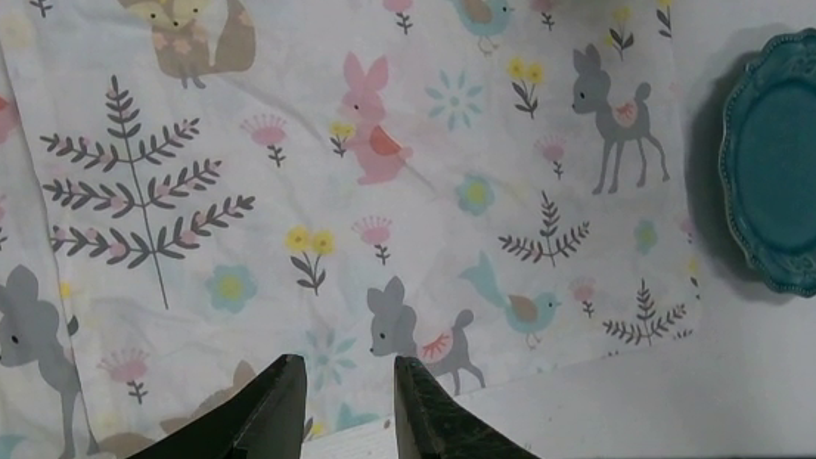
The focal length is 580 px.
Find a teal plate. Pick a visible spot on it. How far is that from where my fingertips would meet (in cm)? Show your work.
Where the fingertips would meet: pixel (346, 366), depth ≈ 14.9 cm
Teal plate: pixel (779, 143), depth ≈ 45.6 cm
Forward = object depth − fingertip depth = 45.6 − 14.9 = 30.7 cm
Right of the fingertips ≈ 33.4 cm
Down from the fingertips ≈ -14.4 cm
Total distance = √(forward² + right² + down²) = √(30.7² + 33.4² + (-14.4)²) = 47.6 cm
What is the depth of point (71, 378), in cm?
29.0
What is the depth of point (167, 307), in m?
0.304
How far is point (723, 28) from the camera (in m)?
0.434
